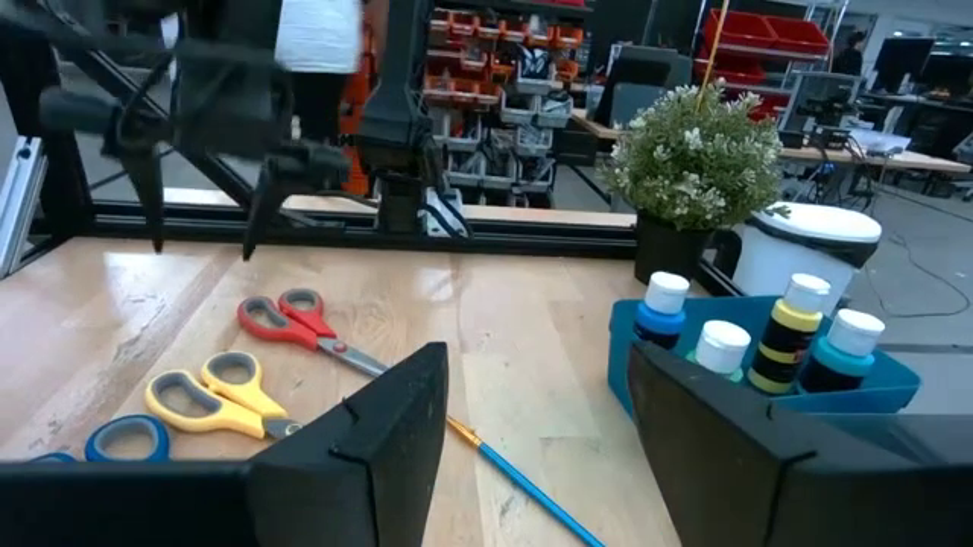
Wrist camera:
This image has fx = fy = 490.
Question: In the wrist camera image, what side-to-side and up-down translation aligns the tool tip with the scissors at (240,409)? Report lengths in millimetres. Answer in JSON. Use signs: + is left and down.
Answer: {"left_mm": 175, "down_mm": 139}

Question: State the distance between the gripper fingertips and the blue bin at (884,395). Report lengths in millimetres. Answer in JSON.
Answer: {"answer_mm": 332}

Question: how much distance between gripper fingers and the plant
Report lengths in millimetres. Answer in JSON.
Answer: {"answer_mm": 423}

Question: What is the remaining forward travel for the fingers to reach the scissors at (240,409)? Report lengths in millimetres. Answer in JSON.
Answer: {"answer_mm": 176}

